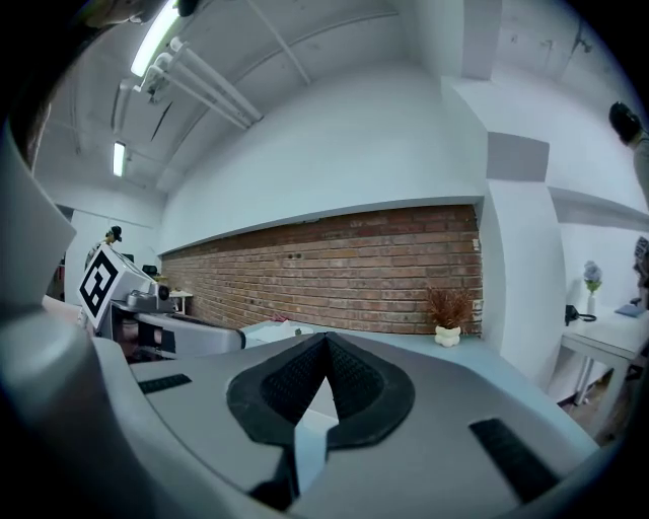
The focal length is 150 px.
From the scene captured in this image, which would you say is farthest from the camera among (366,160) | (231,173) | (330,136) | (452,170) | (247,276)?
(231,173)

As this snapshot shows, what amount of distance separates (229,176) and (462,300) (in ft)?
6.79

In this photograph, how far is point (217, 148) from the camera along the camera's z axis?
1708 mm

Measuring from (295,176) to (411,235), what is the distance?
2.669 feet

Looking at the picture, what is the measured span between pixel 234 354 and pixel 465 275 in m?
0.93

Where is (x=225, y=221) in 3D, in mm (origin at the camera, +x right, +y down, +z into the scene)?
(-933, -343, 1251)

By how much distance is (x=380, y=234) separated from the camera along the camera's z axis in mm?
820

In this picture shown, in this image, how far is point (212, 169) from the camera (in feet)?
5.32

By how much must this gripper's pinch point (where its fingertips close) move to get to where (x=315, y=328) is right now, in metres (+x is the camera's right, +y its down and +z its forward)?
(-0.054, 0.350, 0.723)

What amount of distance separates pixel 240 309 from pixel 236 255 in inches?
19.42

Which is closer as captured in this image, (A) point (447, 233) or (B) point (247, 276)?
(A) point (447, 233)

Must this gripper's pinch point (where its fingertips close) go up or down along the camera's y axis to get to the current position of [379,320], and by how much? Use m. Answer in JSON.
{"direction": "down", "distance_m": 0.282}

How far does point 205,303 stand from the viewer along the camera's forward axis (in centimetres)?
151.3

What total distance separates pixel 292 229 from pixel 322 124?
83.8 cm

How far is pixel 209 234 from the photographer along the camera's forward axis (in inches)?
53.88

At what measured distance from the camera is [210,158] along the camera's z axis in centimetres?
175.9

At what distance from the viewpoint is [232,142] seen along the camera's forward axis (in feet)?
4.93

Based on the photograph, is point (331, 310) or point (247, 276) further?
point (247, 276)

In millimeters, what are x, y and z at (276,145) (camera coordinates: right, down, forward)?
(-429, -969, 1104)

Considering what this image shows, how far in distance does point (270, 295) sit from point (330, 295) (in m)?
0.48

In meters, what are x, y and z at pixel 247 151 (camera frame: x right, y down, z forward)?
(-0.806, -1.100, 1.286)

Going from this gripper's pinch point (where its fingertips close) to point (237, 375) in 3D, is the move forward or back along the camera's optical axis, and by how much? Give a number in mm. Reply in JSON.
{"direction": "back", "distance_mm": 62}

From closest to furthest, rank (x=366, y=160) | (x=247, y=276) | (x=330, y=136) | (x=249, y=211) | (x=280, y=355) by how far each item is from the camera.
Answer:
(x=280, y=355), (x=366, y=160), (x=330, y=136), (x=249, y=211), (x=247, y=276)

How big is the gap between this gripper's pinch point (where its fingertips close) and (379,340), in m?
0.70

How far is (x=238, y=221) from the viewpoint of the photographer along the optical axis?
115.6 centimetres

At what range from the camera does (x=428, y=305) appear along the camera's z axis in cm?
67.4

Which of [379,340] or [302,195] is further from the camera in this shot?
[302,195]
